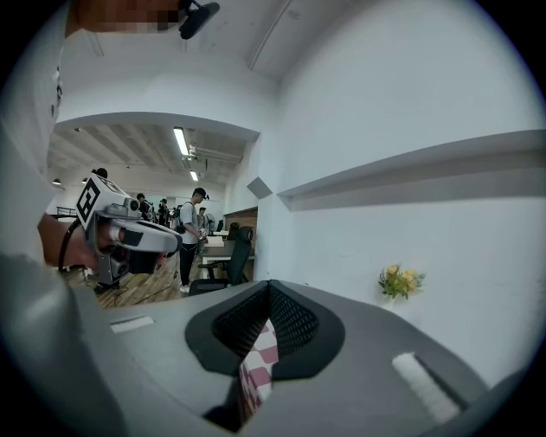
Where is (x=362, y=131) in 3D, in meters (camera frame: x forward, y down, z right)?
(0.454, -0.394, 0.405)

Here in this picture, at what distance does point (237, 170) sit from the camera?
361.3cm

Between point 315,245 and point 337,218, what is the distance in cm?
26.6

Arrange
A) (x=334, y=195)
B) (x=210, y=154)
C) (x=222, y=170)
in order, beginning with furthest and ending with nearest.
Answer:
(x=222, y=170) → (x=210, y=154) → (x=334, y=195)

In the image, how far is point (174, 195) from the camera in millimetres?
4538

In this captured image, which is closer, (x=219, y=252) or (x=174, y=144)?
(x=219, y=252)

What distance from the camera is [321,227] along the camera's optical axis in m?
0.877

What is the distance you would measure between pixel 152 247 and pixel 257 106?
5.487 ft

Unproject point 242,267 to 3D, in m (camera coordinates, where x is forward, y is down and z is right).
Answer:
(1.217, 0.483, -0.296)

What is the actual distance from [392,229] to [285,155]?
0.970 meters

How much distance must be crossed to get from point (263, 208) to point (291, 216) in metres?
0.326

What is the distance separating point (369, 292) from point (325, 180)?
0.654m

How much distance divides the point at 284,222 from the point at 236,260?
672mm

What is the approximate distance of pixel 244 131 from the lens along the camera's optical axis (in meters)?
1.206

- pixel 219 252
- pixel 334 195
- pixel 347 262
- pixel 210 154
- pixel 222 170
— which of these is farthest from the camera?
pixel 222 170

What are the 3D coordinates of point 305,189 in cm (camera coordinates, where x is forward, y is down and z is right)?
(97.3, -21.9, 24.5)

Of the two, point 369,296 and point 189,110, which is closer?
point 369,296

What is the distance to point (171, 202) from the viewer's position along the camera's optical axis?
4550 millimetres

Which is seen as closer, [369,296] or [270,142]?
[369,296]

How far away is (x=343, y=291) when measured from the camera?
65.8cm

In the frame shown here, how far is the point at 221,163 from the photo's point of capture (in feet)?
13.299

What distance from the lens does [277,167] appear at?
1194 millimetres

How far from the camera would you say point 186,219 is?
5.458 feet
